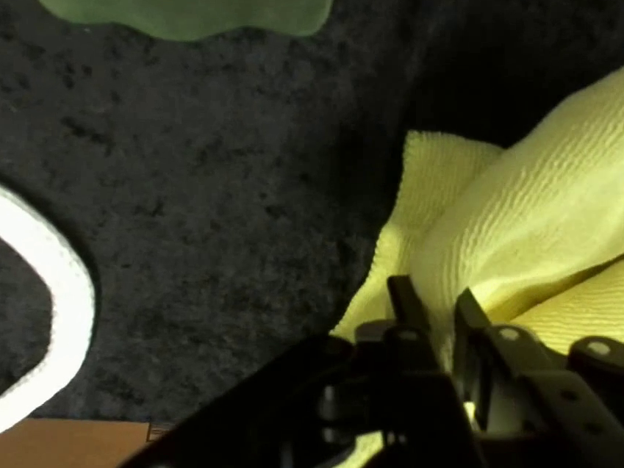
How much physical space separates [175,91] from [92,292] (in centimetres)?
8.5

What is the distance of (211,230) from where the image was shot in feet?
0.64

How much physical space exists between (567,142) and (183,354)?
6.74 inches

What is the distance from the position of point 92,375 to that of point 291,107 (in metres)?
0.15

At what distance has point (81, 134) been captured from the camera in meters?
0.17

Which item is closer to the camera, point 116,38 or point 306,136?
point 116,38

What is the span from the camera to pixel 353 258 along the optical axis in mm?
206

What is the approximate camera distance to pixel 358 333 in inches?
5.42

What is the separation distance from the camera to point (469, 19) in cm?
15.7

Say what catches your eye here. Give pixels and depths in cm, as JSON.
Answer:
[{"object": "yellow ribbed cloth", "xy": [592, 199], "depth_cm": 15.2}]

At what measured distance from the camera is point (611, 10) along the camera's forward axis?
0.16 meters

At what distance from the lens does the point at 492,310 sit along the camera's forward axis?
17.5cm

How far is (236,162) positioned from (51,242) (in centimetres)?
6.8

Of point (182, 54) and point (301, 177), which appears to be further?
point (301, 177)

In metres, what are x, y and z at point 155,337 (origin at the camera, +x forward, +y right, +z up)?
(0.226, -0.065, -0.043)

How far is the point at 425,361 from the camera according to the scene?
0.12 meters

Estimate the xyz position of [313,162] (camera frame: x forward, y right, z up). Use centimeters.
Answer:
(18.2, 0.1, 2.4)
